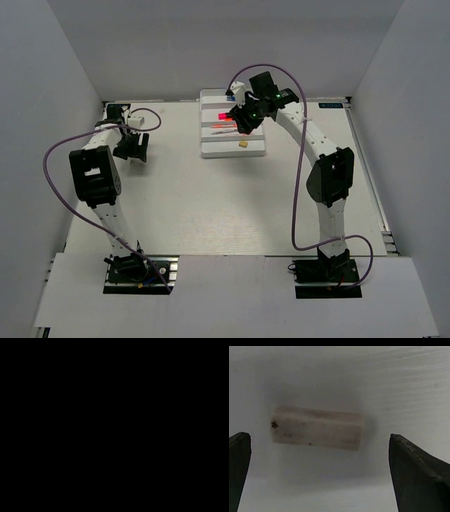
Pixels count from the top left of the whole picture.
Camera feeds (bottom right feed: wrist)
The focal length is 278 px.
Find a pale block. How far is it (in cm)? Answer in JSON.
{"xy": [317, 428], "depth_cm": 16.0}
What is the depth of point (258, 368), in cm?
15.2
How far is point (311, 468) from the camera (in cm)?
18.8
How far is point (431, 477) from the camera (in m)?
0.087
